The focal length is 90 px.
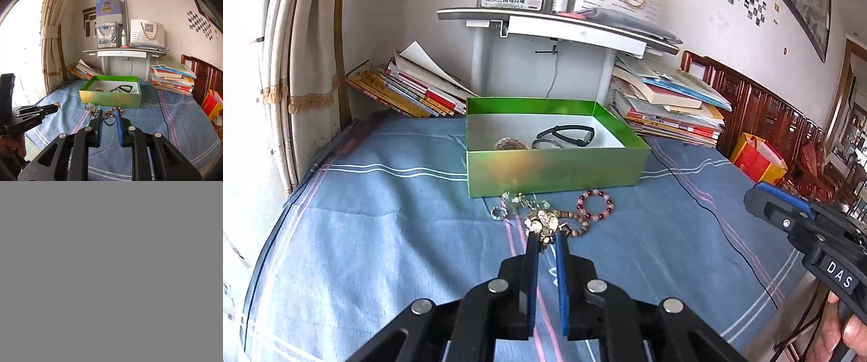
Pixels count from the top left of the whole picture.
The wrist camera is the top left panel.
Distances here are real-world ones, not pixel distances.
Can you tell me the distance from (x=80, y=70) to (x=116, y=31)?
0.390 m

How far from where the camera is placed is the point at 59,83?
580 millimetres

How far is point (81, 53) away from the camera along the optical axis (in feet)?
2.352

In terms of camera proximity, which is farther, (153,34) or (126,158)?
(153,34)

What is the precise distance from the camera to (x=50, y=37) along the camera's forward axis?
1.221 feet

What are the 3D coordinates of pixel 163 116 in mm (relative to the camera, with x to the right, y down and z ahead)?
(222, 108, 297)

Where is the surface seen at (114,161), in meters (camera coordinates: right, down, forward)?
(0.010, 0.191, 0.169)

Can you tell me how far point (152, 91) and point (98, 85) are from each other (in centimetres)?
32.6

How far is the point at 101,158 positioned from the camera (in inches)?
7.11

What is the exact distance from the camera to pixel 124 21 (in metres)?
0.486

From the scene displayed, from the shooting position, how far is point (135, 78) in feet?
1.641

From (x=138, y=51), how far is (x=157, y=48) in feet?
0.361

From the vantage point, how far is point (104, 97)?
1.193 ft

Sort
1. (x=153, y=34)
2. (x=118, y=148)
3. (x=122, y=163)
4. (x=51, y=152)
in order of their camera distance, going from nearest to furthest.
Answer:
(x=51, y=152), (x=122, y=163), (x=118, y=148), (x=153, y=34)

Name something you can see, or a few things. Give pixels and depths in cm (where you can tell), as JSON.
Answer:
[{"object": "brown bead string", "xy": [93, 112]}, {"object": "wooden headboard", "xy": [202, 78]}, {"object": "curtain", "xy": [51, 48], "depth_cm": 42.5}, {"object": "black watch", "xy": [124, 88], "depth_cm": 50.5}, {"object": "red bead bracelet", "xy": [116, 108]}, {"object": "green box", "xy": [110, 99], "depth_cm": 36.3}]

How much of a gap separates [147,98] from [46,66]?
25.00 inches

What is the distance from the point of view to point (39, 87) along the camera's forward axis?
1.635 feet

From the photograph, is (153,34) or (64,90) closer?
(153,34)
